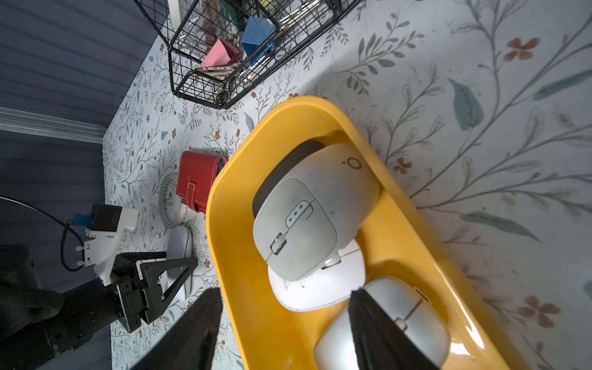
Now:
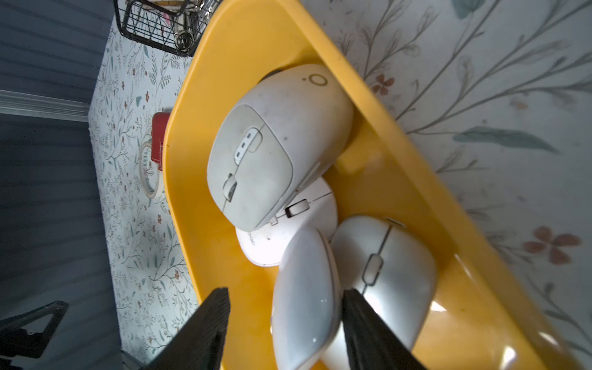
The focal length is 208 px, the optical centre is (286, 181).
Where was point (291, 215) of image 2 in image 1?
[325, 267]
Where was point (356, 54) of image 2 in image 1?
[380, 138]
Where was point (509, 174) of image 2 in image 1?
[505, 252]
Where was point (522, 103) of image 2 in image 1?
[511, 200]
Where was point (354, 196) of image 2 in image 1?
[377, 253]
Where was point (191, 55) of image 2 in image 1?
[226, 108]
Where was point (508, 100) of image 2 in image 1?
[501, 195]
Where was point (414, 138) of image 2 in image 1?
[428, 212]
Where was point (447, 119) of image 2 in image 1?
[455, 202]
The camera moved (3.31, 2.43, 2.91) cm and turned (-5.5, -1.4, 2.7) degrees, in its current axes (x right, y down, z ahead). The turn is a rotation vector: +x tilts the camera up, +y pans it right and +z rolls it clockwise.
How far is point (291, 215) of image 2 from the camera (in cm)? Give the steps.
Same point in image 1: (325, 267)
Lens distortion: small
Corrected for the turn = (325, 267) rotated by (5.5, 1.4, -2.7) degrees = (332, 243)
Parallax in x = 332 - 291 = 41 px
Pixels from centre = 332 - 286 = 46 px
Depth = (focal length * move right - pixels from centre * move ahead) / parallax = (208 * 3.31 - 46 * 2.91) / 41 = (688.48 - 133.86) / 41 = 554.62 / 41 = 13.5 cm
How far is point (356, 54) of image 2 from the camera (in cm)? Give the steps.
Same point in image 1: (380, 138)
Lens distortion: small, but non-square pixels can throw off triangulation
Depth by eye ≈ 13.3 cm
